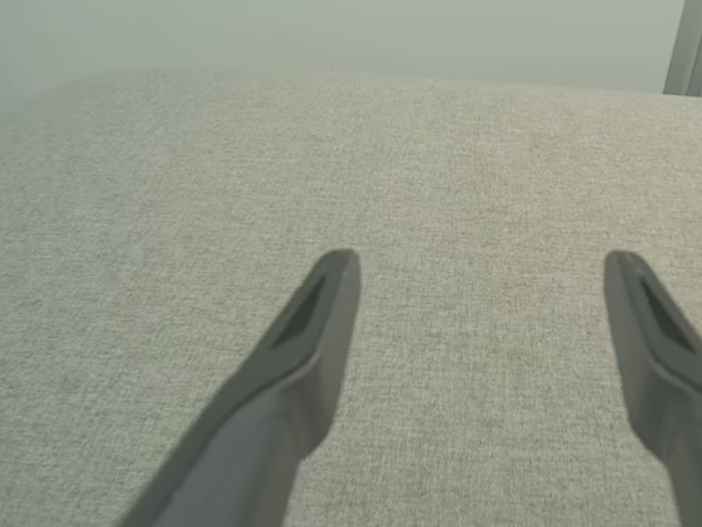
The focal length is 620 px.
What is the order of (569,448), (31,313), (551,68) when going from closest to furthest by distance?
(569,448)
(31,313)
(551,68)

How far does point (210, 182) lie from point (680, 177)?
0.249 m

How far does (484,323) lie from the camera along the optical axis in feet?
0.780

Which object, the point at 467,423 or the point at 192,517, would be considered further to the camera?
the point at 467,423

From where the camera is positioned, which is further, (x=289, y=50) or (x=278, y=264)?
(x=289, y=50)

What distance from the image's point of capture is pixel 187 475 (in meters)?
0.073

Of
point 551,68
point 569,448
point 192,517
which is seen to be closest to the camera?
point 192,517

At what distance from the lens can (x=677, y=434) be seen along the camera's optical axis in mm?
74

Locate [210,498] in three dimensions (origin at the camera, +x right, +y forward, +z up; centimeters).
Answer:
(-1.5, 7.1, -2.6)

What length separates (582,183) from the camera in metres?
0.309

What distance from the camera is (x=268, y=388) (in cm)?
8.4

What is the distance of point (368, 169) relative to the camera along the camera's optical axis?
1.083 feet

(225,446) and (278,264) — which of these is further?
(278,264)

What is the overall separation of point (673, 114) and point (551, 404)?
10.39 inches

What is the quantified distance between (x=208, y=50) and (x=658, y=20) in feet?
1.782

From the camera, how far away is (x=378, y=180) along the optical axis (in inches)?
12.64

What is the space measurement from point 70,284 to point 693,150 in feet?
1.076

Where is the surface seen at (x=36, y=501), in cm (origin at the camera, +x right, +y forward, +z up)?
(-9.4, 20.4, -7.2)

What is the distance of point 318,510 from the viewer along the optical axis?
192 mm

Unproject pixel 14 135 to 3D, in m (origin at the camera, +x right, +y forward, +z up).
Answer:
(-0.195, 0.392, 0.075)

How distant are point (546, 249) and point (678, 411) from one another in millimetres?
200

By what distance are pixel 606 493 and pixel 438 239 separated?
0.133 metres

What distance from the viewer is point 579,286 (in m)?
0.248
